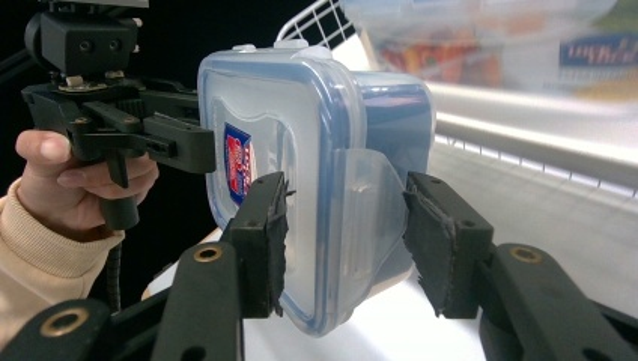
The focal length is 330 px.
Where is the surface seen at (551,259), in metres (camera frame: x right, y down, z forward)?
(0.048, 0.016, 0.067)

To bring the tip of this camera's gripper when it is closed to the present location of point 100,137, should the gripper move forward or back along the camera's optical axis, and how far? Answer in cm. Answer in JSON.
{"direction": "forward", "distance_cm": 5.6}

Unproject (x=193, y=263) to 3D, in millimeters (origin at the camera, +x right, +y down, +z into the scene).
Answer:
(-25, 17, 65)

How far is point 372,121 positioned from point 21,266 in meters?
0.318

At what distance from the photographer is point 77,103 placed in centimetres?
19.3

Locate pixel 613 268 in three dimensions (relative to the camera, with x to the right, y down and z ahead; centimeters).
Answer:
(24.1, 7.2, 26.6)

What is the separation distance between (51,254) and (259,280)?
0.283 m

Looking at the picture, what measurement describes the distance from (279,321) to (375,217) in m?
0.331

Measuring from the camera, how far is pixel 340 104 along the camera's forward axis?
0.282ft

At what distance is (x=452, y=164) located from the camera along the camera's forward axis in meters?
0.426

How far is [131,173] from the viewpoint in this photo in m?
0.233

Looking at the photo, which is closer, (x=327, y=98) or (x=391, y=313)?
(x=327, y=98)

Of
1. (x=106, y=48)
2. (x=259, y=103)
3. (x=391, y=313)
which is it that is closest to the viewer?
(x=259, y=103)

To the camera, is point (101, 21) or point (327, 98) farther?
point (101, 21)

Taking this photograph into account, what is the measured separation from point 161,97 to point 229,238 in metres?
0.184

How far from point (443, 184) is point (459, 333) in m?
0.260

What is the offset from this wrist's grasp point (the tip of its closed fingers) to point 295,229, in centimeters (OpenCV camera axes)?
(-1.7, 1.1, 0.3)

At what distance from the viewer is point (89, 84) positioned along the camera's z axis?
206 millimetres

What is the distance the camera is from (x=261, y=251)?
74mm

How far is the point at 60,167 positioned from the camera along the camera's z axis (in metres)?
0.219

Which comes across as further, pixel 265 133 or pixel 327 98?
pixel 265 133

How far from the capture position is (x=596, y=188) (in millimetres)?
319

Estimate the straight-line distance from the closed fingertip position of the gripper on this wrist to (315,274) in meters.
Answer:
0.027

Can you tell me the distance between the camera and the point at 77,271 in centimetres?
28.5

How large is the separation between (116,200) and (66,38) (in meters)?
0.113

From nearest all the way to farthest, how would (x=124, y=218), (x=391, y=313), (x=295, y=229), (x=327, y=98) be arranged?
1. (x=327, y=98)
2. (x=295, y=229)
3. (x=124, y=218)
4. (x=391, y=313)

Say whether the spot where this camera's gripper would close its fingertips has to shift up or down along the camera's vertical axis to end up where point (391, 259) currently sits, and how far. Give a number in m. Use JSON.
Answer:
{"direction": "down", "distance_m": 0.023}
